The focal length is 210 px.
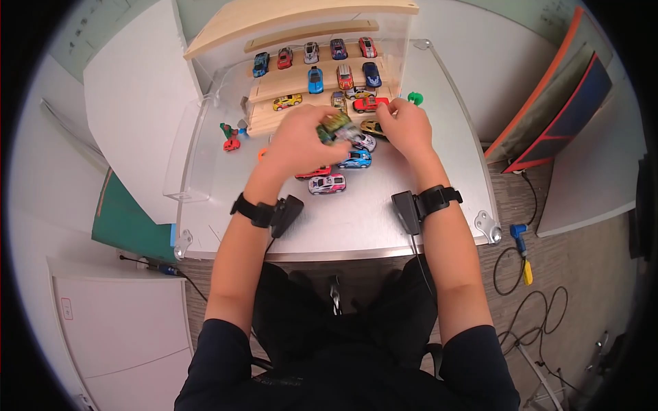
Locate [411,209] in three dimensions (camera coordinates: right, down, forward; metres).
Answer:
(0.124, 0.004, 0.307)

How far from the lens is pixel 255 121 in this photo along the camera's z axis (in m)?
0.425

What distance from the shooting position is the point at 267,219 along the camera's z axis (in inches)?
11.21

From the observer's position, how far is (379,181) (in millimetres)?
368

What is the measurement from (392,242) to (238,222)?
24.6 cm

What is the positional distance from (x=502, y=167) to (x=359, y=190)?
4.264 feet

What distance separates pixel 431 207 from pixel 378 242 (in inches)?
4.15

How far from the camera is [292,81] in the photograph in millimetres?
400

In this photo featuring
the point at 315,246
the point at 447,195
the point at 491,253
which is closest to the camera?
the point at 447,195

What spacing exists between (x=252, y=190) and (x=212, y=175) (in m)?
0.223

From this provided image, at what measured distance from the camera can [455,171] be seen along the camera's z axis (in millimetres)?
359

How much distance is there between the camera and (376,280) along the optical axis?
97.4cm

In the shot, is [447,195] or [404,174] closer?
[447,195]

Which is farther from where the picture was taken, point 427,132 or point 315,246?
point 315,246

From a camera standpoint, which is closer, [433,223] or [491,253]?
[433,223]

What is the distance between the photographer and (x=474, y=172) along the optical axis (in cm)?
34.8

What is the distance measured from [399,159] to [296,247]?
25.0 cm

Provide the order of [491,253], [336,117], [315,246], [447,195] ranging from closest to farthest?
[447,195]
[336,117]
[315,246]
[491,253]

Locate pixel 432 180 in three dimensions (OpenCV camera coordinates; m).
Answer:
(0.156, -0.039, 0.292)

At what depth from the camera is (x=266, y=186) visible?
27.4cm

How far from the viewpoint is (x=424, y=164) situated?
0.292 m

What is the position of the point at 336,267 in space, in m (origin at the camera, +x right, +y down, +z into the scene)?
(0.033, 0.300, 1.013)

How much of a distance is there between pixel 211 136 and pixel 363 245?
0.446 metres
